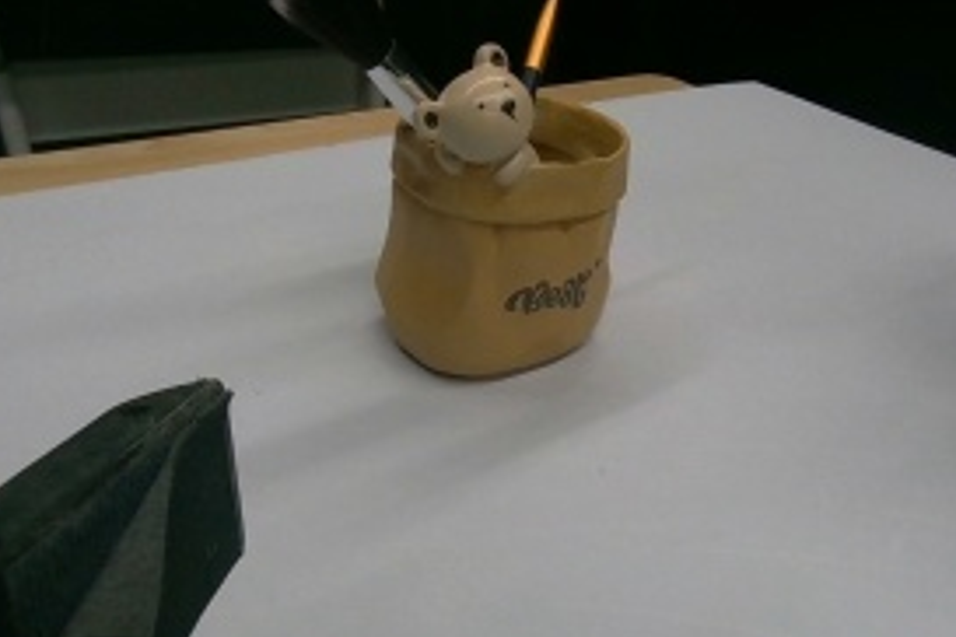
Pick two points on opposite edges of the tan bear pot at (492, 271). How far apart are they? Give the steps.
Physical size ≈ 7.5 cm
Edges: (390, 220), (609, 251)
Size in the image = √((609 − 390)² + (251 − 220)²) = 221 px
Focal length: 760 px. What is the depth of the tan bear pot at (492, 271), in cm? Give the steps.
Depth = focal length × physical size ÷ size in the image = 760 × 7.5 ÷ 221 = 25.8 cm
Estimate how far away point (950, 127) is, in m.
1.00
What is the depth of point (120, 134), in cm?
150.2
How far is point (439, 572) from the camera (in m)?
0.20
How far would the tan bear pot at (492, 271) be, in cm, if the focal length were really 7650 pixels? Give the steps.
Depth = focal length × physical size ÷ size in the image = 7650 × 7.5 ÷ 221 = 259.6 cm
